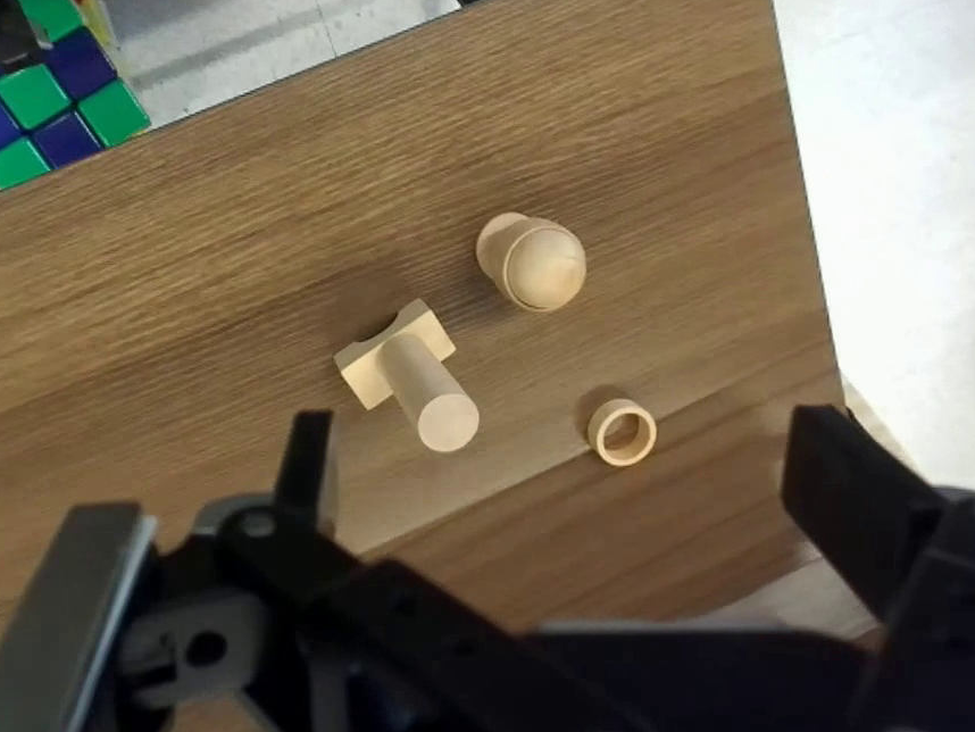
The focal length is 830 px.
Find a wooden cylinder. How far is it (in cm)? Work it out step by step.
Location: (440, 408)
Endpoints: (403, 411), (449, 374)
Apparent size = sqrt((449 - 403)^2 + (411 - 374)^2) = 59 px
True size ≈ 2.9 cm
Depth = focal length * true size / apparent size = 830 * 2.9 / 59 = 40.8 cm
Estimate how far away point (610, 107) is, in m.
0.48
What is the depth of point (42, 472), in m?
0.48
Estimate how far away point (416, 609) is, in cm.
9.0
